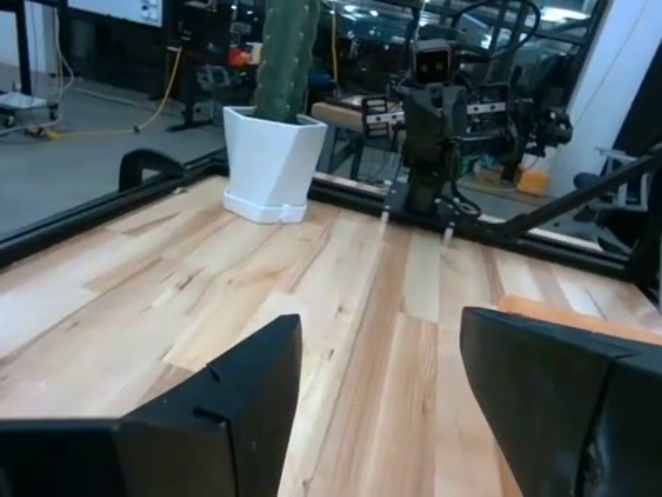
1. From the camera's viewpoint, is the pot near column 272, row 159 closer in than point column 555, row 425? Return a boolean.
false
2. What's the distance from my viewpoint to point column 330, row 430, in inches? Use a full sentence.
The distance from the camera to point column 330, row 430 is 12.7in.
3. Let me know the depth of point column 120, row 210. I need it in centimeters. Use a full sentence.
From the lens, point column 120, row 210 is about 60.1cm away.
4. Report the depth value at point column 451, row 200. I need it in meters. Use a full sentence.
Relative to the camera, point column 451, row 200 sits at a depth of 0.722m.
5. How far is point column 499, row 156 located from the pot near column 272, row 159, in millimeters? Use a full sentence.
A straight line from point column 499, row 156 to the pot near column 272, row 159 would be 321mm long.
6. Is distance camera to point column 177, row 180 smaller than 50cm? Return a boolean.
false
